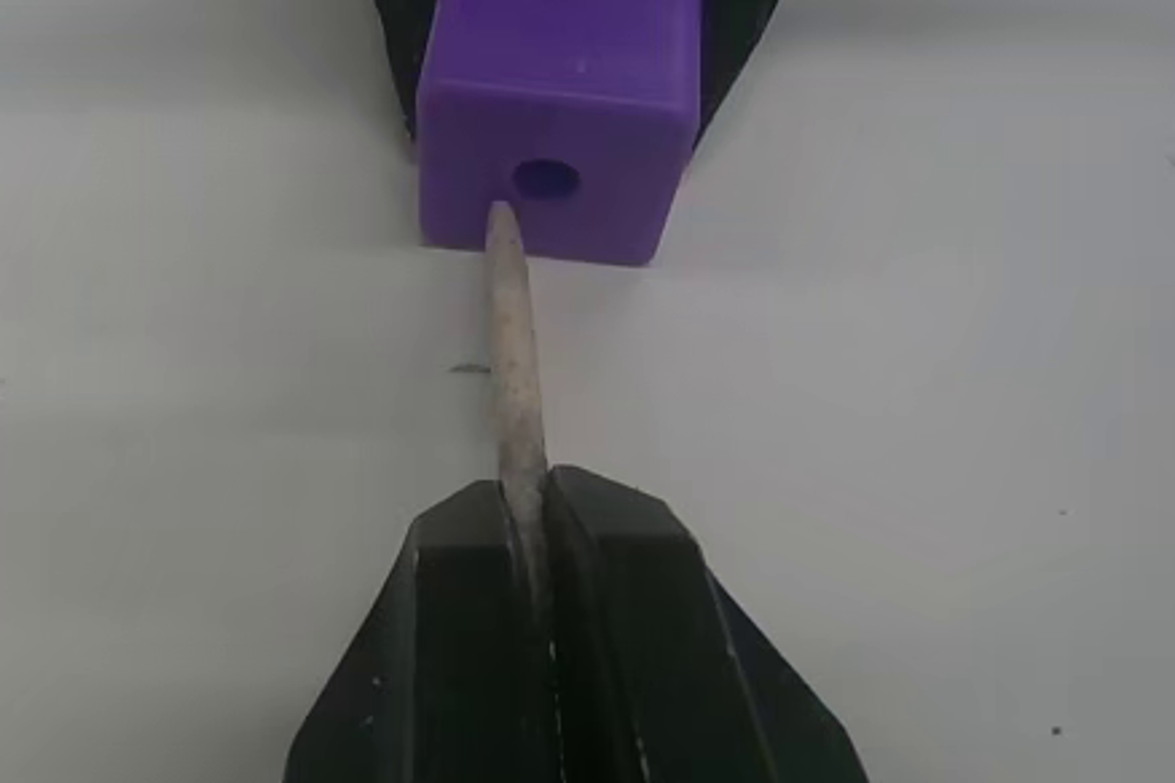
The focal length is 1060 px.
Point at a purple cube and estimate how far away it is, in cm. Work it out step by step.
Position in the image: (562, 68)
Opposite edges: (426, 71), (698, 95)
Size in the image = √((698 - 426)² + (95 - 71)²) = 273 px
Physical size ≈ 2.8 cm
Depth = focal length × physical size / size in the image = 1060 × 2.8 / 273 = 10.9 cm
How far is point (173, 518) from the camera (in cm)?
11.7
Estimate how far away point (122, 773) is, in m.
0.105
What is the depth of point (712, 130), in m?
0.138
